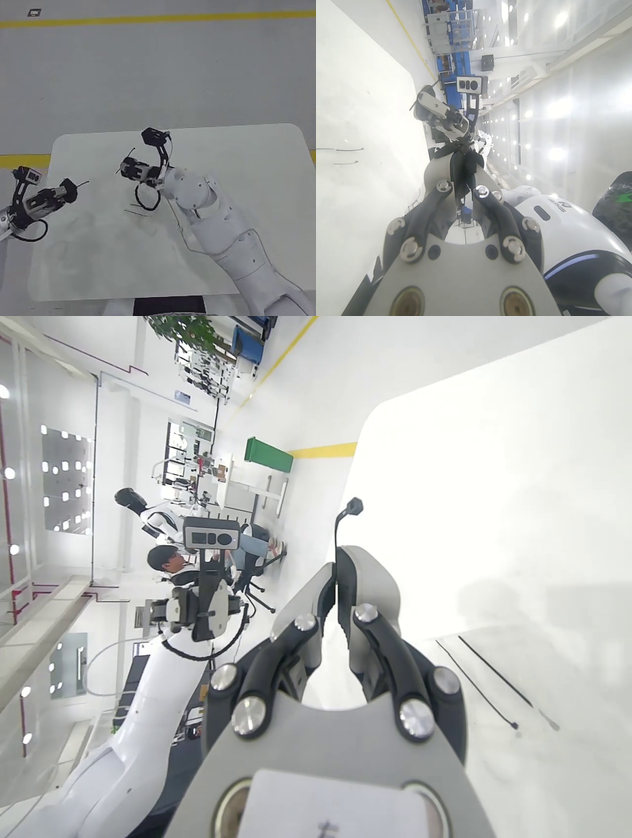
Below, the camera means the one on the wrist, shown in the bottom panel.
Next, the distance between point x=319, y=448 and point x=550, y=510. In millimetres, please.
about 2095 millimetres

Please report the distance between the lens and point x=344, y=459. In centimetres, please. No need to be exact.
about 167 centimetres

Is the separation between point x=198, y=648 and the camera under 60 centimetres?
yes

